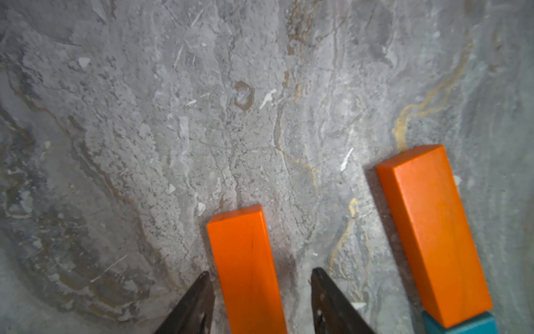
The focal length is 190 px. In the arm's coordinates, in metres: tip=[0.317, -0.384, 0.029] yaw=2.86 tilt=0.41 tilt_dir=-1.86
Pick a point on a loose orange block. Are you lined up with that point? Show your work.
Loose orange block: at (245, 269)
Where the gripper would land: (262, 276)
Offset right in the picture ≈ -0.009 m
Offset up in the picture ≈ 0.003 m
Picture right, in the arm's axes = (cos(yaw), sin(yaw)) = (cos(2.86), sin(2.86)) = (-0.961, 0.278)
Picture up, in the arm's axes = (-sin(yaw), cos(yaw)) = (-0.278, -0.961)
Move = offset right × picture right + offset up × picture up = -0.009 × (-0.961, 0.278) + 0.003 × (-0.278, -0.961) = (0.008, -0.005) m
New position = tip + move = (0.317, -0.384) + (0.008, -0.005) = (0.325, -0.389) m
Length of the move = √(0.008² + (-0.005)²) = 0.009 m
Lined up (within 0.02 m)? 0.009 < 0.02, so yes
